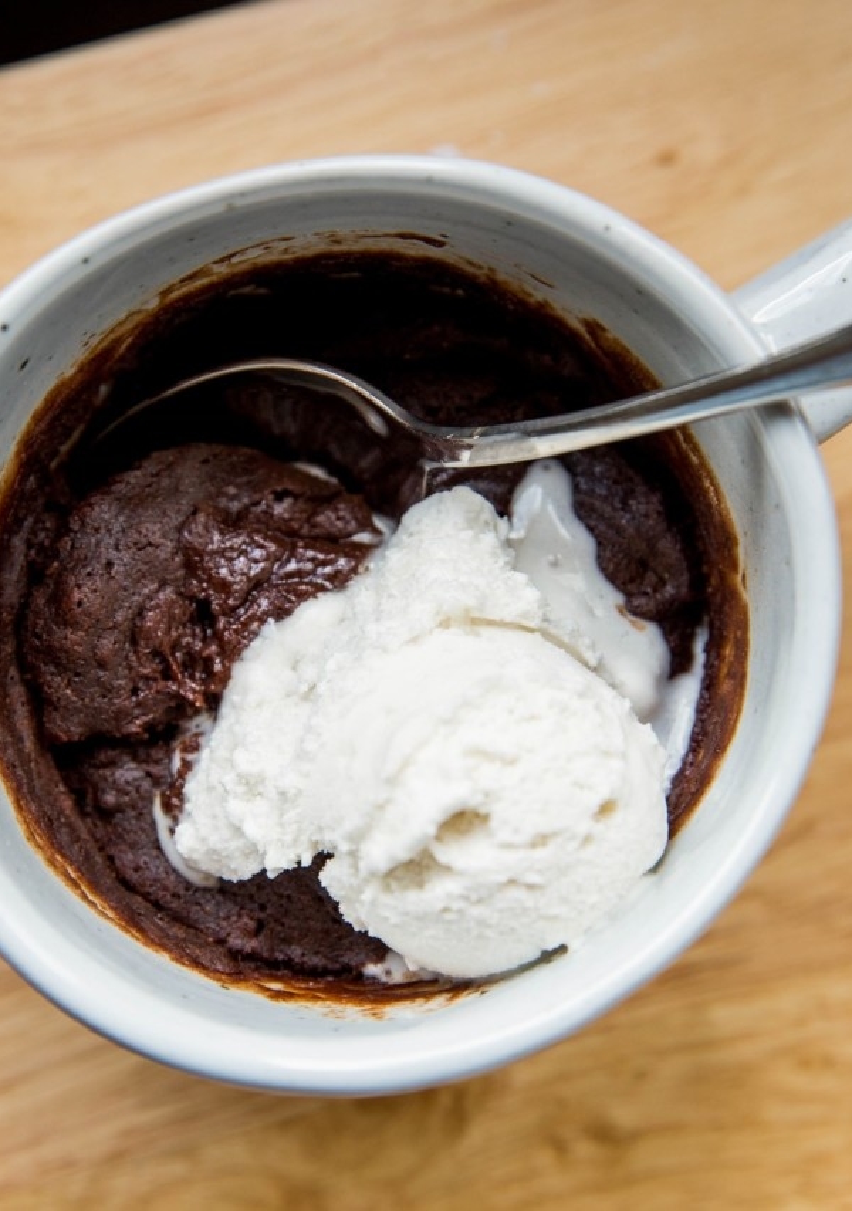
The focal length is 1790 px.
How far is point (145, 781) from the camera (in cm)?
21.3
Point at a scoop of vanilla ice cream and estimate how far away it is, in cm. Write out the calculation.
Position in the image: (435, 755)
Edges: (247, 649), (639, 875)
Apparent span = sqrt((639 - 247)**2 + (875 - 649)**2) = 452 px
Physical span ~ 4.9 cm
Distance = focal length * physical span / apparent span = 1790 * 4.9 / 452 = 19.4 cm
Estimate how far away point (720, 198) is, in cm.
23.2
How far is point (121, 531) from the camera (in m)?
0.21
